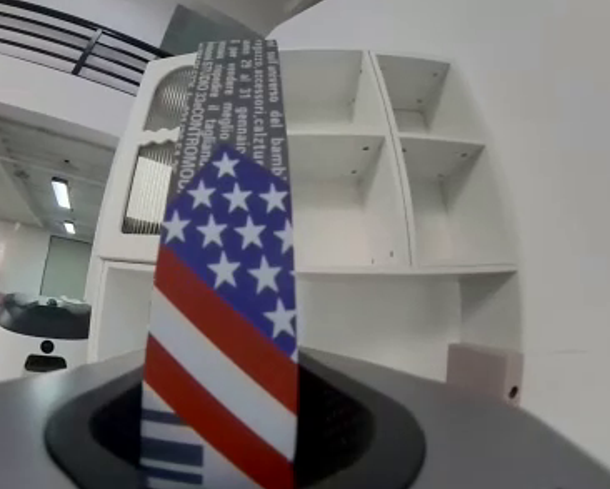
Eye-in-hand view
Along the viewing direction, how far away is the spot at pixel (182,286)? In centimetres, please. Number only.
7.1
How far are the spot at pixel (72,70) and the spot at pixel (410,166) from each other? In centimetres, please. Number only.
280.0
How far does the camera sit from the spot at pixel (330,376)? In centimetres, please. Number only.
7.8
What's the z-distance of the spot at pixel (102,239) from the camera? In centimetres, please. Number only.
47.1
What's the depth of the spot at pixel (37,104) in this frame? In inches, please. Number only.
40.7
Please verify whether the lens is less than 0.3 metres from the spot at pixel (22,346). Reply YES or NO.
NO
